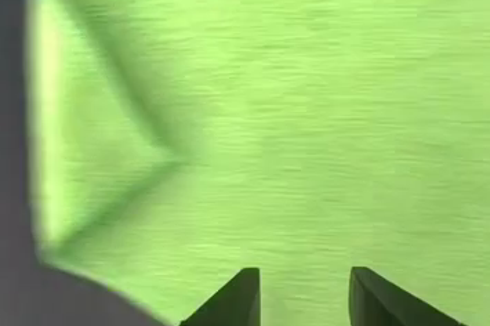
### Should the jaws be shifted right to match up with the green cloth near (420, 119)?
Yes.

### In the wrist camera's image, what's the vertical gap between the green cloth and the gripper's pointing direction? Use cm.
3.7 centimeters up.

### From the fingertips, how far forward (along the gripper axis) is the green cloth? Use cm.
Roughly 3.5 centimeters.

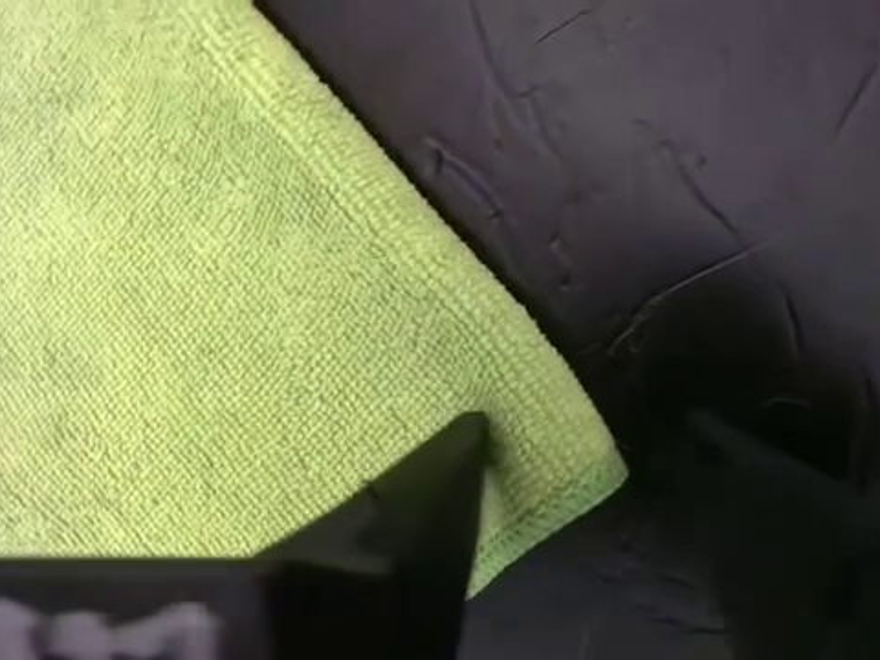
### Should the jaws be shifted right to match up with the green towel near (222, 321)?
No.

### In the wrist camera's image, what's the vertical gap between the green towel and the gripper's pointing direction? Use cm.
1.8 centimeters up.

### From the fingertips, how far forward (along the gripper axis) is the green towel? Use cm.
Roughly 1.2 centimeters.

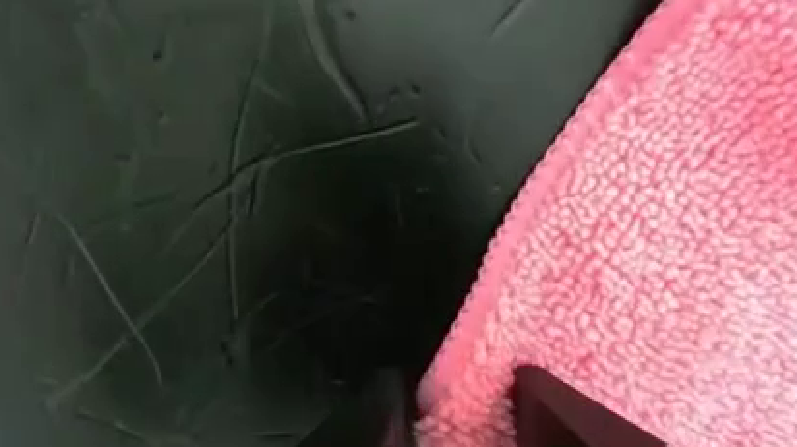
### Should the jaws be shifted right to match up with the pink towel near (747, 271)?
Yes.

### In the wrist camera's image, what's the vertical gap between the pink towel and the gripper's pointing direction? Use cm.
2.2 centimeters up.

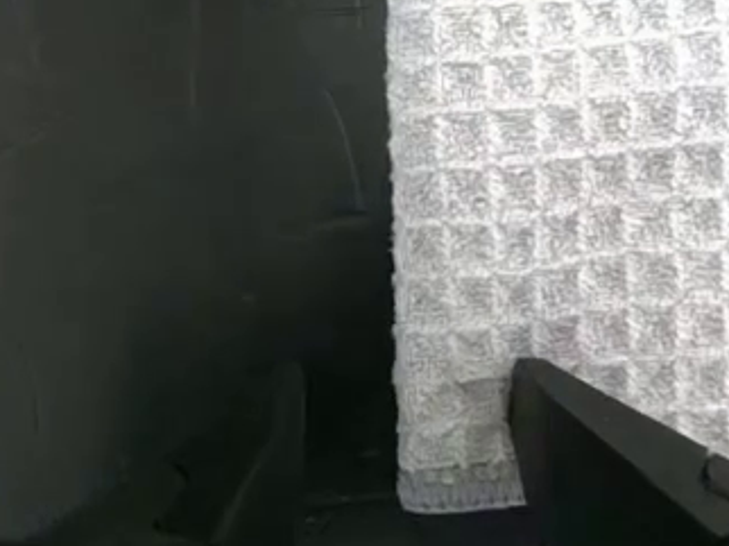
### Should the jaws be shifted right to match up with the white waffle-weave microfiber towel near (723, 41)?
Yes.

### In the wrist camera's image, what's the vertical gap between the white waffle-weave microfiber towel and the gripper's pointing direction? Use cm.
4.9 centimeters up.

